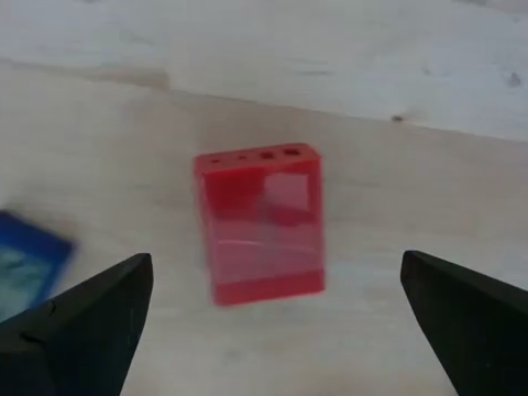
What would it take, sideways and vertically, for the arm to point at the red block at pixel (x=262, y=224)? (Unit: cm) Count right and up as positive.
[-0.3, 0.5]

depth of the red block at pixel (x=262, y=224)
(Unit: cm)
12.5

